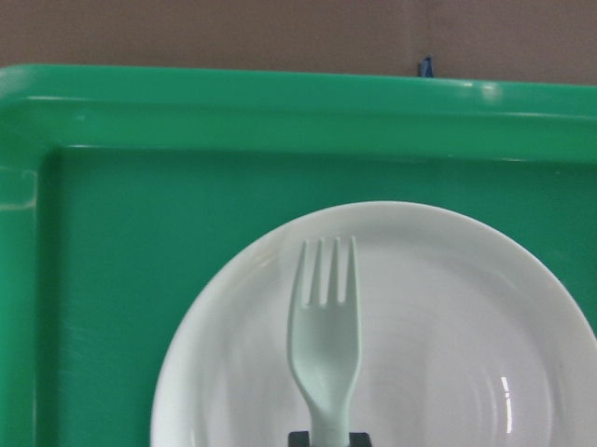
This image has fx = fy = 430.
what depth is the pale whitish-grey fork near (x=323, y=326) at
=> 15.9 cm
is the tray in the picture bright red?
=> no, the tray is green
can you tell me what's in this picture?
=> a pale fork is over a round white plate, which sits in a green tray on a brownish surface.
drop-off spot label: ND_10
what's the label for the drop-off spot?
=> ND_10
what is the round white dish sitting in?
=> a green tray
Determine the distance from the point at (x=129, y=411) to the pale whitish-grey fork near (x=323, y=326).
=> 9.7 cm
